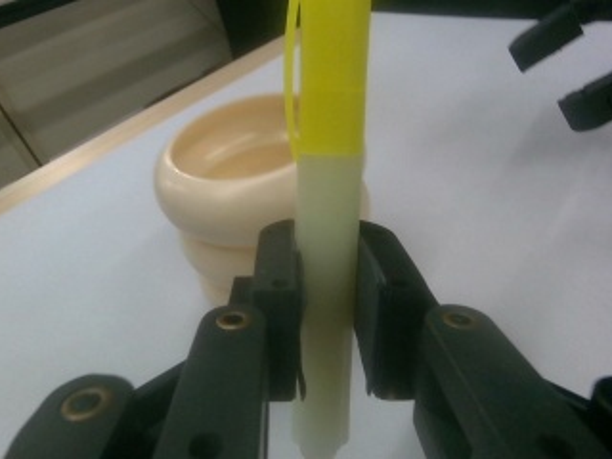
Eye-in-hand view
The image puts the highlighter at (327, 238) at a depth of nine centimetres.
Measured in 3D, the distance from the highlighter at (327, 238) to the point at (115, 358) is nineteen centimetres.
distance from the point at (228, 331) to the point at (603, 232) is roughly twenty-six centimetres
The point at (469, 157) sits thirty-two centimetres from the camera.
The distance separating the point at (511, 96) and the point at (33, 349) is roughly forty-two centimetres.
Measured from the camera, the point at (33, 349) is twenty-four centimetres away.
